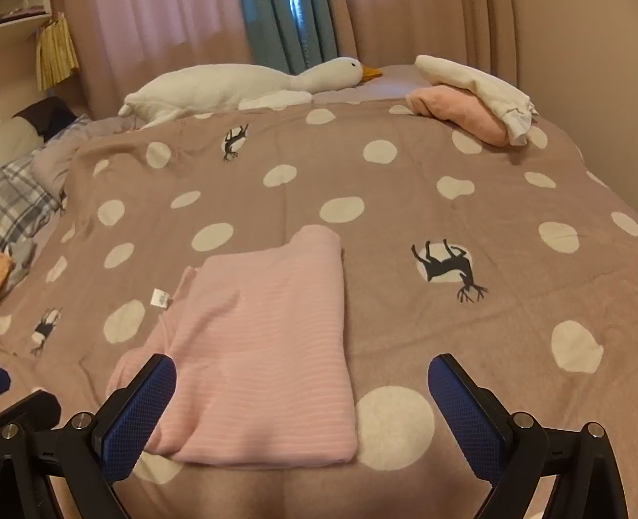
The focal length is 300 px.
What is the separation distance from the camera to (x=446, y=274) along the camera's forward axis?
31.3 cm

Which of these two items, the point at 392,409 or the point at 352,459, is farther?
the point at 392,409

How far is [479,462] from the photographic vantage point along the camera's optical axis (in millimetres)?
64

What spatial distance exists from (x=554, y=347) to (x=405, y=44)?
137.9 centimetres

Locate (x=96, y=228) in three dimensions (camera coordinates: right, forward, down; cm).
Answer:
(-49.5, 54.2, -7.5)

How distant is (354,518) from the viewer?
0.15 m

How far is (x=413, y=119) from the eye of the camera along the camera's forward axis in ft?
1.93

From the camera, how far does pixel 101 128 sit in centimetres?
92.2

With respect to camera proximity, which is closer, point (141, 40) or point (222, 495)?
point (222, 495)

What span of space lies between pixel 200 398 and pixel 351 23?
4.694 feet

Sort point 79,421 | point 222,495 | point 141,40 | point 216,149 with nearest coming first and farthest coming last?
point 79,421, point 222,495, point 216,149, point 141,40

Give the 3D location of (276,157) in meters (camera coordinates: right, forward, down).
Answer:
(-0.087, 0.598, -0.212)

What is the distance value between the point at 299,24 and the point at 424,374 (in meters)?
1.42

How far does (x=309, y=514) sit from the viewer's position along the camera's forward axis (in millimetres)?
151

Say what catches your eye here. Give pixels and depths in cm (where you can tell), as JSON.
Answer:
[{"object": "plush goose", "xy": [228, 85], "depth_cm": 72.4}, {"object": "curtains", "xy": [149, 7]}]

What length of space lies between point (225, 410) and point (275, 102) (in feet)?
2.50

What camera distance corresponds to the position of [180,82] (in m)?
0.69

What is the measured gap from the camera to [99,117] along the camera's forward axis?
50.65 inches
